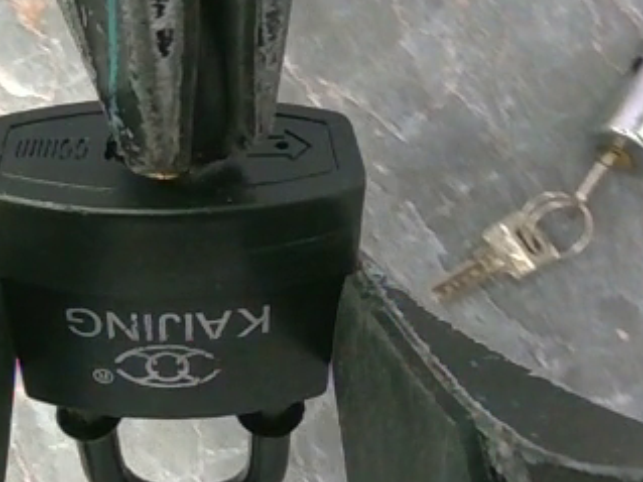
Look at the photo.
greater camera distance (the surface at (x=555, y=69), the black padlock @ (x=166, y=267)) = surface at (x=555, y=69)
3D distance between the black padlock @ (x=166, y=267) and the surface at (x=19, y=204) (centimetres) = 2
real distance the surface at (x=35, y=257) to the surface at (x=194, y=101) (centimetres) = 3
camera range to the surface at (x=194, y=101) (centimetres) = 11
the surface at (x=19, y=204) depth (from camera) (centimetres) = 11
